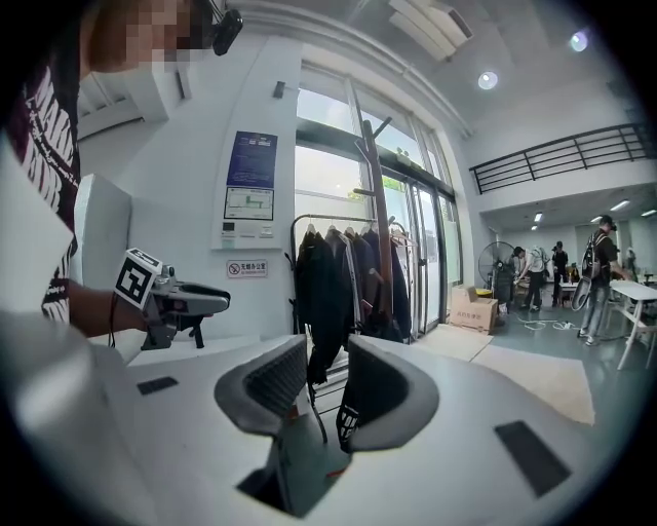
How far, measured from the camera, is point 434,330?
2156 mm

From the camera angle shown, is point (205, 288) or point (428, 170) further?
point (428, 170)

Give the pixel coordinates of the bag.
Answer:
(347, 419)

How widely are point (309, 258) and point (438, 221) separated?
262.9cm

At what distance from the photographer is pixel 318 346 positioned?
84.3cm

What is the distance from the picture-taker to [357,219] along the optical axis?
1145 millimetres

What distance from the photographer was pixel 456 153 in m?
2.669

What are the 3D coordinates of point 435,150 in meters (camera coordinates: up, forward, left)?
(2.722, 2.860, -2.638)

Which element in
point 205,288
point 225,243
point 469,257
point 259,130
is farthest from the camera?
point 469,257

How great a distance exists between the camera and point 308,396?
3.046 ft

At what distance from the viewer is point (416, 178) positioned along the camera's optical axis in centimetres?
209.7

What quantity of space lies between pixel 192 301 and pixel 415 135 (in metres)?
4.202

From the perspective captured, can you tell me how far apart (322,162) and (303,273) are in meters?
1.276

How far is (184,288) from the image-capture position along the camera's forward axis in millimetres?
221

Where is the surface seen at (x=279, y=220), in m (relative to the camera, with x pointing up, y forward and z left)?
(0.259, 0.936, 0.306)

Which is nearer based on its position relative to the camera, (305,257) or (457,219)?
(305,257)

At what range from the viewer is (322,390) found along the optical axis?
1.135 m

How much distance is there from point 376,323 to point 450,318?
9.173ft
